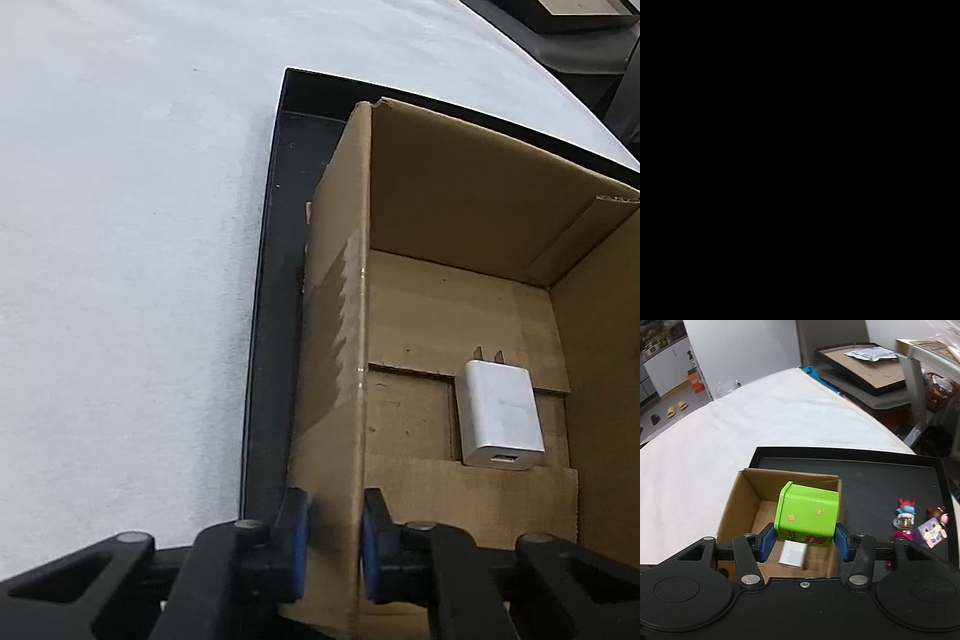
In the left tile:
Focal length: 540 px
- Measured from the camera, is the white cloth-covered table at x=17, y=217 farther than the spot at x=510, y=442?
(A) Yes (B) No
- (A)
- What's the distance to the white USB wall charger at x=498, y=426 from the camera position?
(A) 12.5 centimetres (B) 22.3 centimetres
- (B)
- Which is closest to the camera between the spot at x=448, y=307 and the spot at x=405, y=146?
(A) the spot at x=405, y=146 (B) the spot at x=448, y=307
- (A)
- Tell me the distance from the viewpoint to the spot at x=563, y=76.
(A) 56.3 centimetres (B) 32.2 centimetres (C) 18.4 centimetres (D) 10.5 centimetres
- (A)
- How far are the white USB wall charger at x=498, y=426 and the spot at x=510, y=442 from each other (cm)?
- 0.9 centimetres.
